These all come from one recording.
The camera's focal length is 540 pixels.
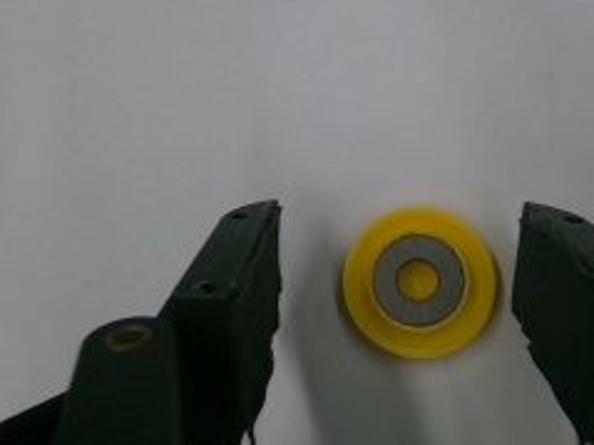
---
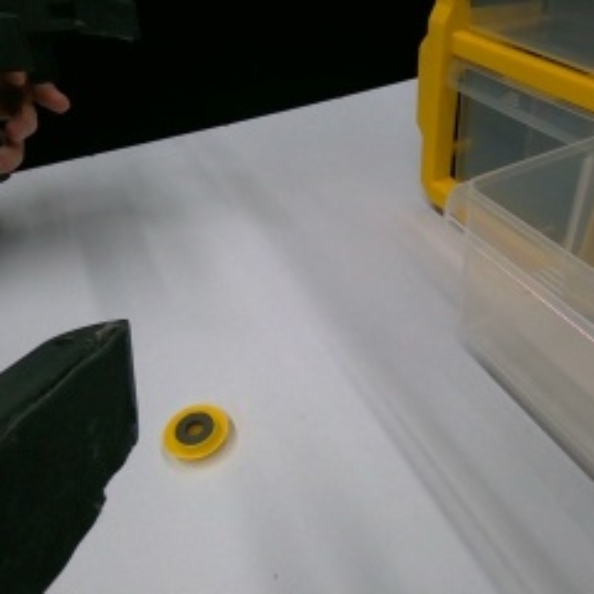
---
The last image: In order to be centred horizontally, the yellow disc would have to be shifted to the right.
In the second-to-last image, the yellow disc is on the right.
